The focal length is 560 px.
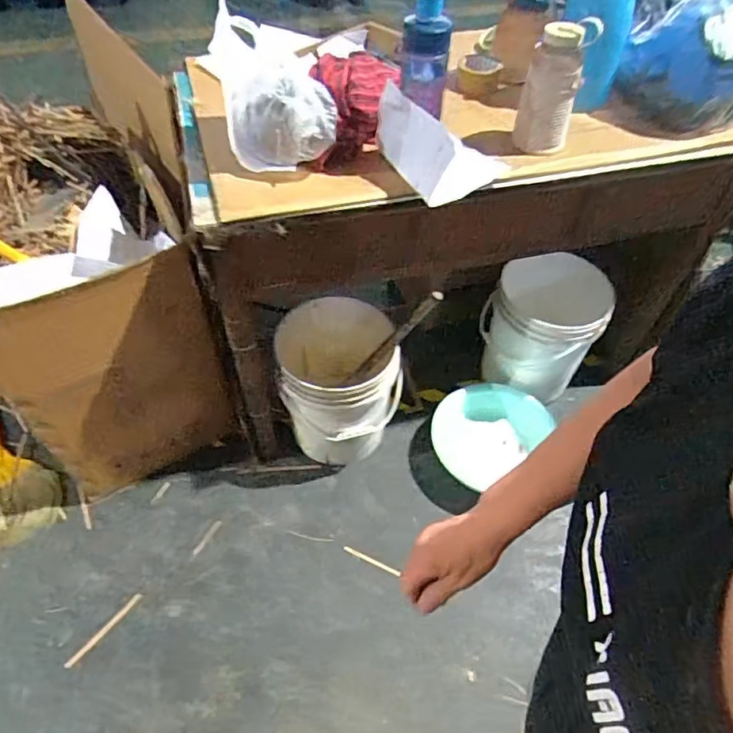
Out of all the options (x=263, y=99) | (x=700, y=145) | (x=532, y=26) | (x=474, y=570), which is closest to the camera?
(x=474, y=570)

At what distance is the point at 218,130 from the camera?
1284mm

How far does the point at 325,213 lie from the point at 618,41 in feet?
2.897

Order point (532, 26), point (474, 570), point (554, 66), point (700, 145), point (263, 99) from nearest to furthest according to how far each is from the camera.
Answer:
point (474, 570), point (263, 99), point (554, 66), point (700, 145), point (532, 26)

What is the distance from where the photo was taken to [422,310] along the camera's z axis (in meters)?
1.351

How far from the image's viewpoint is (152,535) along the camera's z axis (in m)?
1.466

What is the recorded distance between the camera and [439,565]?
554mm

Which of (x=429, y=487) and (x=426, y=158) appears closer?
(x=426, y=158)

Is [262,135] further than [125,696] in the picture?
No

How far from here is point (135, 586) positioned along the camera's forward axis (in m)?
1.387

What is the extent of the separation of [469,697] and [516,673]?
12.3 cm

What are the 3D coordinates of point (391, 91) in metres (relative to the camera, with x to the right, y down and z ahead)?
(0.049, -0.528, 1.091)

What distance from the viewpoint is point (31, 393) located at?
1.169m

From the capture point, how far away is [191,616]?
1344 mm

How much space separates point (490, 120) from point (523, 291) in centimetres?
48.0

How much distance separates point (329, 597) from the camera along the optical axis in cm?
140.1

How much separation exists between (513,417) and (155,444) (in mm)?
1045

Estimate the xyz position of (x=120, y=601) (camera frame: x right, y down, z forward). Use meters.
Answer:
(-0.597, 0.571, 1.367)

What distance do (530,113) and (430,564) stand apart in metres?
0.985

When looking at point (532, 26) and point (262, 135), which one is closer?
point (262, 135)

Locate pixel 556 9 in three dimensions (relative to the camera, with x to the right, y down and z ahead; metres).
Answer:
(0.483, -0.905, 1.442)

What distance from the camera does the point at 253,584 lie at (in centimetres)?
140.2

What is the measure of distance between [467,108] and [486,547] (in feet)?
4.039
